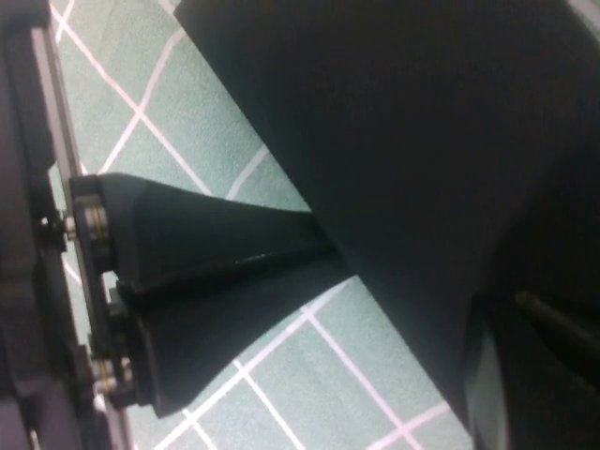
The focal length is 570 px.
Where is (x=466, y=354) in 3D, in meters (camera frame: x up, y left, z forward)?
(-0.025, -0.036, 0.124)

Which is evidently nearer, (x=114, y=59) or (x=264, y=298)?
(x=264, y=298)

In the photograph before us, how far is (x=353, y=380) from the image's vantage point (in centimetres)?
19.3

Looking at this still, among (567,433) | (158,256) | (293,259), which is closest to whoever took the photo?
(567,433)

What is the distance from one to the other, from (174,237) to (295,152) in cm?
4.5

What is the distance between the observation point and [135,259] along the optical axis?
124 millimetres

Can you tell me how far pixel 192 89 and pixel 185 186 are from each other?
0.04 metres

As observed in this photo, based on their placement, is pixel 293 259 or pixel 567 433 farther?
pixel 293 259

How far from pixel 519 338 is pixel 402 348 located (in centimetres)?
8.8

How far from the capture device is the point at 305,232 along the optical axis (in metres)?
0.15

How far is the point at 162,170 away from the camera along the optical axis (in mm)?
212

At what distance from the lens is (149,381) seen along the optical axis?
0.13m

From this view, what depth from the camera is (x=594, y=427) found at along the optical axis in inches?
2.72

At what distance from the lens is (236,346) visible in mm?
140

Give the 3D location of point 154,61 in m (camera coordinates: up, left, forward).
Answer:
(0.061, 0.050, 0.199)

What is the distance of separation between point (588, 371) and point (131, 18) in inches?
7.07

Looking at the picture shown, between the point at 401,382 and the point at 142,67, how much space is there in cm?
14.1

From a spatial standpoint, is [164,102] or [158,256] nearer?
[158,256]

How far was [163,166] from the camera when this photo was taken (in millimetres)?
211

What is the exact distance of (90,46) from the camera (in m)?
0.21

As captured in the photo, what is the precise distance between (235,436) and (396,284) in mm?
114

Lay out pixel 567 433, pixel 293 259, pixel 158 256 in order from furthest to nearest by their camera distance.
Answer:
pixel 293 259 > pixel 158 256 > pixel 567 433

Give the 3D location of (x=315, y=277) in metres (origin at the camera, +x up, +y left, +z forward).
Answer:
(-0.011, -0.005, 0.153)
